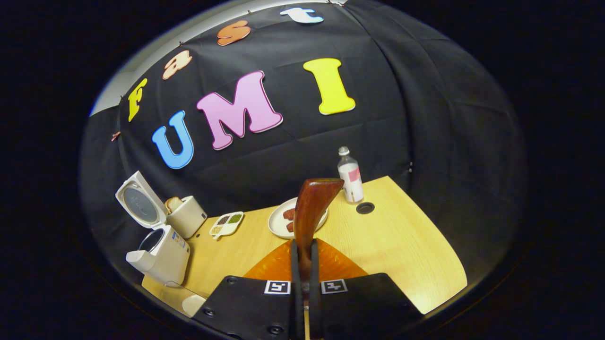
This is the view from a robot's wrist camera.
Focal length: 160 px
**Question:** From this vantage point, how far off is the surface at (330, 268)?
**Answer:** It's 8.1 cm away.

**Question:** In three-dimensional space, how far apart are the surface at (411, 144) and the surface at (284, 165)?
**Answer:** Best guess: 65.1 cm.

**Question:** From where this photo was taken, how far away is the surface at (411, 144)?
**Answer:** The surface at (411, 144) sits about 61.5 cm away.

**Question:** Find the depth of the surface at (284, 165).
**Answer:** It's about 67.5 cm away.

